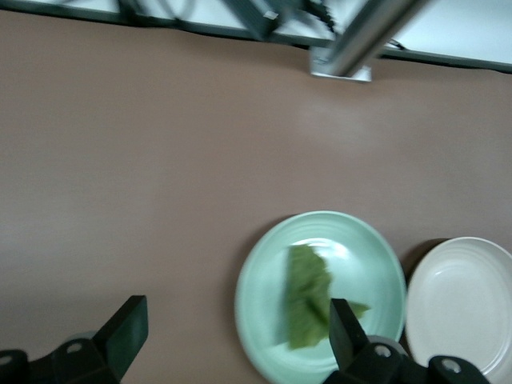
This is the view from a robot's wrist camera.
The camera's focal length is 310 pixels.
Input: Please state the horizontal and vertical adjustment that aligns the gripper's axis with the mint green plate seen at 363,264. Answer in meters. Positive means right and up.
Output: 0.138, -0.040
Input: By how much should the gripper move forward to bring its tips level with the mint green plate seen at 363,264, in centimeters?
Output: 21.0
